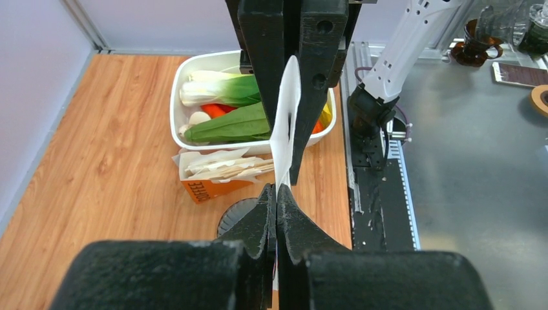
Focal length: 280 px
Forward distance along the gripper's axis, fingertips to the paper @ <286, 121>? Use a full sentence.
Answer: Depth-wise, along the approach, the paper @ <286, 121> lies in front of the fingers by 0.035 meters.
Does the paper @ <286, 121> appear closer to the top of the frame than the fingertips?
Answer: Yes.
